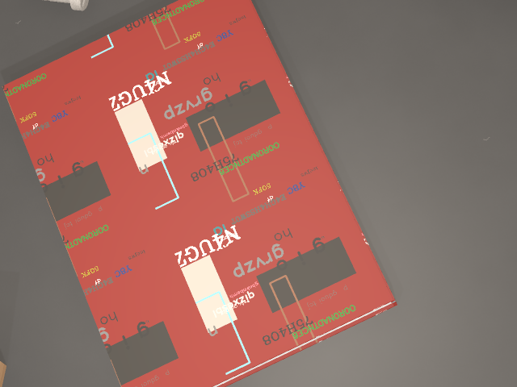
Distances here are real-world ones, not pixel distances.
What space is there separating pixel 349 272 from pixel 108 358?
145 mm

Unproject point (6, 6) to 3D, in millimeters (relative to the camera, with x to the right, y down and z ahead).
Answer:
(-156, -115, 1093)

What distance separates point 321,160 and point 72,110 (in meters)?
0.156

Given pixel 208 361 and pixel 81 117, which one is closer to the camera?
pixel 208 361

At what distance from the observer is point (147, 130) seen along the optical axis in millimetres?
1029

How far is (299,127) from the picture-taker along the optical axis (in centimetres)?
100.8

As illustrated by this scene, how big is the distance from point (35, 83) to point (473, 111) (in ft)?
0.856

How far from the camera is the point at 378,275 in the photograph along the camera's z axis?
966mm

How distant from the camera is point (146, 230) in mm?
1006

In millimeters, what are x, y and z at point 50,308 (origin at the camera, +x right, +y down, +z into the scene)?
(-119, 66, 1013)

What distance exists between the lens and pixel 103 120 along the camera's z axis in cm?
103.8

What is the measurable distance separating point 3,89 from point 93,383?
192 mm

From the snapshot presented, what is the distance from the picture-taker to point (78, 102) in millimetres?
1045

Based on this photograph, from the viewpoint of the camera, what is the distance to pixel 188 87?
1033 millimetres

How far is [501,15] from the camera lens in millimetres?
1016

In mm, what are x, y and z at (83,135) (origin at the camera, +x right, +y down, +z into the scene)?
(-102, -34, 1037)

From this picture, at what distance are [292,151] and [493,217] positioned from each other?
4.71 inches

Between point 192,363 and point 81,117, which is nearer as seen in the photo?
point 192,363

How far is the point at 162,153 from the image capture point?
102.1cm
